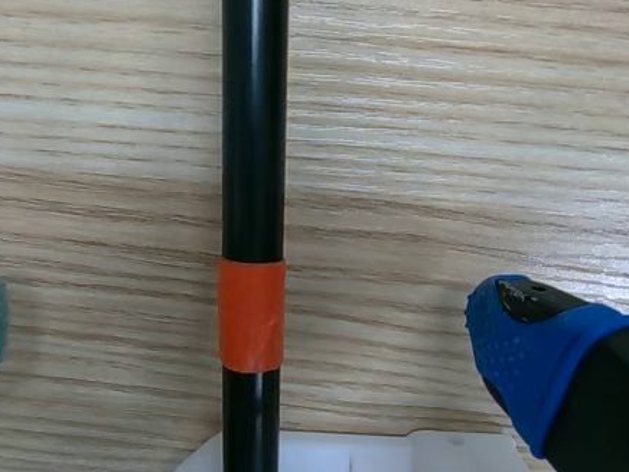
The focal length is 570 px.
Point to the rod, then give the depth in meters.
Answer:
(254, 149), 0.086 meters

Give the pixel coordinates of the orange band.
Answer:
[253, 313]

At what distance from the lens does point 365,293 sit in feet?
0.444

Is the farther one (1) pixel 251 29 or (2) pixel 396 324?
(2) pixel 396 324

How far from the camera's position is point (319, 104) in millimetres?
123

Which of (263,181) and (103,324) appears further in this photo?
(103,324)

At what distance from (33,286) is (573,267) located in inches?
5.06

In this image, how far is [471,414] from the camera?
145 mm

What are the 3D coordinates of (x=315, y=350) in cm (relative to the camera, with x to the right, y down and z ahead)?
(0.0, 2.8, 13.9)

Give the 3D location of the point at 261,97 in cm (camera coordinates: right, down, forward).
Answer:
(-0.8, -2.0, 8.5)

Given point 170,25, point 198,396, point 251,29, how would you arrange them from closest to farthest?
1. point 251,29
2. point 170,25
3. point 198,396

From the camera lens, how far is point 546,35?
0.121 m

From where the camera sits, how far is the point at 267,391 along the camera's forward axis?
93 millimetres

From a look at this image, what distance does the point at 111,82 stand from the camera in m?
0.120

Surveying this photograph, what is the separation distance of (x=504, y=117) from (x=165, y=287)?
0.086 meters

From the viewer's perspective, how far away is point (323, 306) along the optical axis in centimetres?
13.6

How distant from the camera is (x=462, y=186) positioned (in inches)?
5.09

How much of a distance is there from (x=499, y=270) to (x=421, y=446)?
0.155ft

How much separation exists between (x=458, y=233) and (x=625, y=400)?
0.063m
